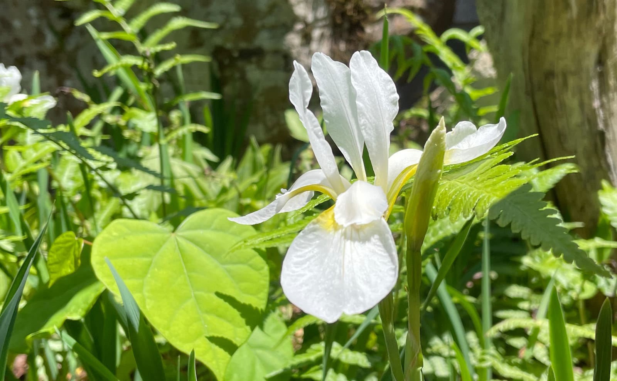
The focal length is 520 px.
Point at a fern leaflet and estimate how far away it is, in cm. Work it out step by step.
Pixel: (540, 226)
Opposite edges: (502, 199), (607, 276)
Span in pixels = √((607 − 502)² + (276 − 199)²) = 130 px
True span ≈ 4.1 cm
Depth = focal length × true span / span in pixels = 520 × 4.1 / 130 = 16.4 cm
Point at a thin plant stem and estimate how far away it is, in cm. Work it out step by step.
Pixel: (413, 313)
Opposite edges: (413, 240), (413, 380)
Span in pixels = 380 − 240 = 140 px
True span ≈ 4.9 cm
Depth = focal length × true span / span in pixels = 520 × 4.9 / 140 = 18.2 cm
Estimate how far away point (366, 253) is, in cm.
16.7
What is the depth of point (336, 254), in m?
0.17
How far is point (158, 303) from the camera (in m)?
0.27
